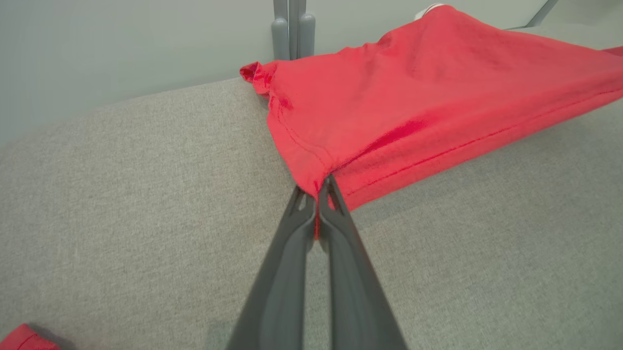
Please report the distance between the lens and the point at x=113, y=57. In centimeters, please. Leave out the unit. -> 47.9
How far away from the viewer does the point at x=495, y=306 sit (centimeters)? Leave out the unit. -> 21.1
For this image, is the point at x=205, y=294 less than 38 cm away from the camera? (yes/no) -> Yes
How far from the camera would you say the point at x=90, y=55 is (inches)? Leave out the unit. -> 18.0
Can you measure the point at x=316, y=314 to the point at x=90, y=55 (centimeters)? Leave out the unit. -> 62.9
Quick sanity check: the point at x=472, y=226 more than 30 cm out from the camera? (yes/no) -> No
